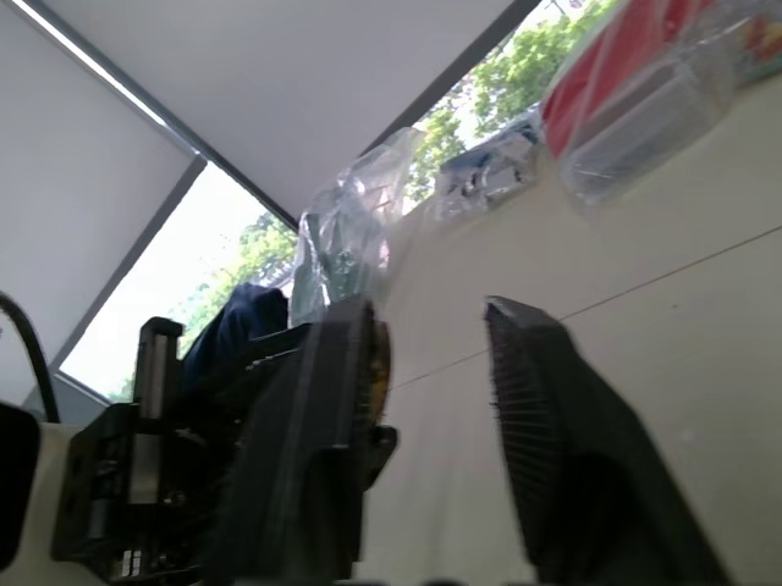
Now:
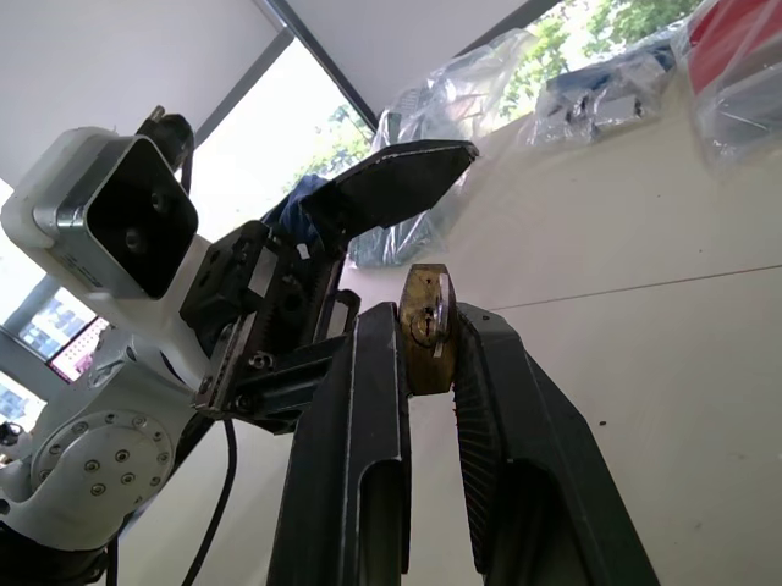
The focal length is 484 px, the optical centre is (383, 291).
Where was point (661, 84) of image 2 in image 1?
[532, 155]
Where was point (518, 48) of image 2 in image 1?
[411, 143]
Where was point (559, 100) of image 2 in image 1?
[453, 180]
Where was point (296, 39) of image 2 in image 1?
[210, 163]
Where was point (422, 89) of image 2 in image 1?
[334, 189]
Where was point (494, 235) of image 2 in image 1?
[422, 305]
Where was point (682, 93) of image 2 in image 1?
[549, 159]
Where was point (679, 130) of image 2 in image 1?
[554, 188]
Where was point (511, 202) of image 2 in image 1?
[431, 273]
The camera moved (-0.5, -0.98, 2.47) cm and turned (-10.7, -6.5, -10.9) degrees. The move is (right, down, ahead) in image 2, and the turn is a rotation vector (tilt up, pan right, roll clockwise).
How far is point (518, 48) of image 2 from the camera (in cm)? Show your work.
In image 1: (411, 143)
Lens distortion: small
Corrected for the turn = (411, 143) rotated by (10.7, 6.5, 10.9) degrees = (511, 48)
Disparity in x = 511 - 518 = -7 px, too small to triangulate
Depth: about 52.8 cm
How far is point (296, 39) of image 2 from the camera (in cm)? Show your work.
In image 1: (210, 163)
Lens distortion: small
Corrected for the turn = (210, 163) rotated by (10.7, 6.5, 10.9) degrees = (296, 39)
Disparity in x = 296 - 296 = 0 px, too small to triangulate
Depth: about 88.2 cm
